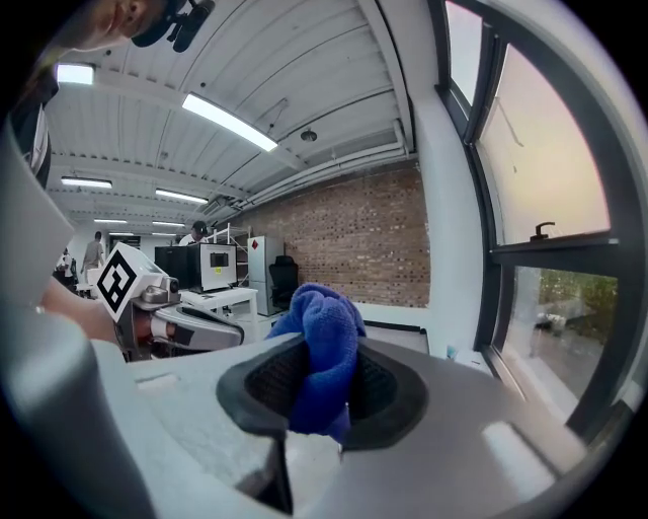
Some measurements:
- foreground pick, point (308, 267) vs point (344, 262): point (344, 262)
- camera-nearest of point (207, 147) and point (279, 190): point (207, 147)
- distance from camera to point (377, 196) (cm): 222
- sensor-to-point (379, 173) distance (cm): 219
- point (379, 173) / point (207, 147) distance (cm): 282
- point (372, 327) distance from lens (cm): 219
